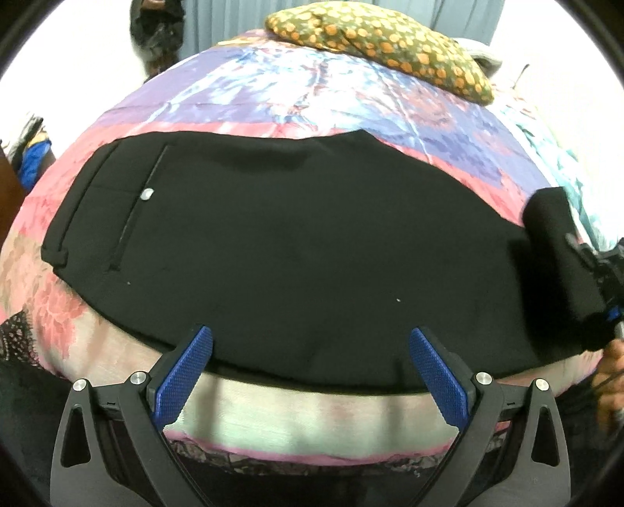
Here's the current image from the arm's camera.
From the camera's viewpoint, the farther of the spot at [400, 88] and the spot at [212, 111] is the spot at [400, 88].
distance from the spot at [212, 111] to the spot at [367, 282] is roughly 332mm
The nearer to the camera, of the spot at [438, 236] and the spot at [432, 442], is the spot at [432, 442].
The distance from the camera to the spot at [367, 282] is 158mm.
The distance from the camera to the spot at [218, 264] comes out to 152mm.
